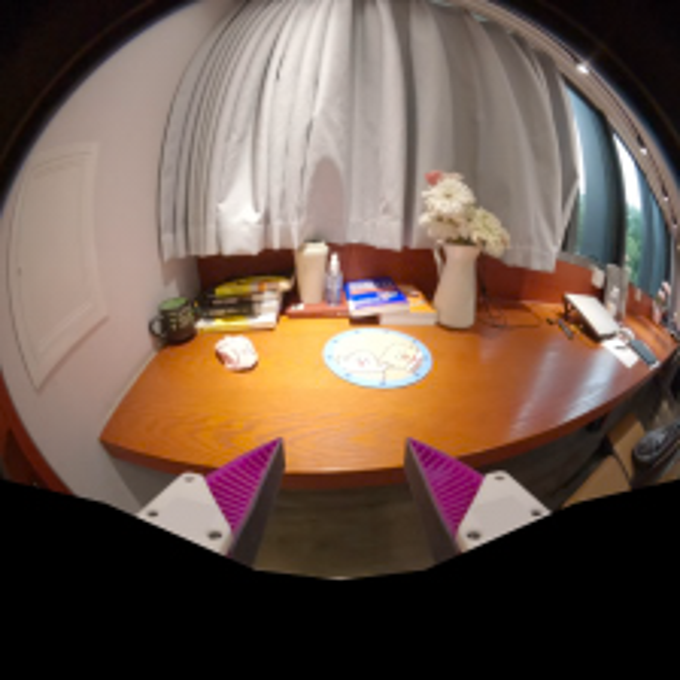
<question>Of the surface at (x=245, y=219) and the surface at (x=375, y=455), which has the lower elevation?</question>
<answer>the surface at (x=375, y=455)</answer>
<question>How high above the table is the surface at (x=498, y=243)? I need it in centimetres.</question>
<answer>24.2 cm</answer>
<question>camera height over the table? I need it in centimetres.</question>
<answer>30.0 cm</answer>
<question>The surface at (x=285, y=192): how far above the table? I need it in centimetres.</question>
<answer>32.1 cm</answer>
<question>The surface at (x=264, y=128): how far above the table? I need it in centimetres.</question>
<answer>48.6 cm</answer>
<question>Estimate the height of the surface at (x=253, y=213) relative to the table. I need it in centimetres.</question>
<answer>27.8 cm</answer>
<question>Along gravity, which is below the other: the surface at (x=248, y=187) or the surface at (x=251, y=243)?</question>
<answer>the surface at (x=251, y=243)</answer>
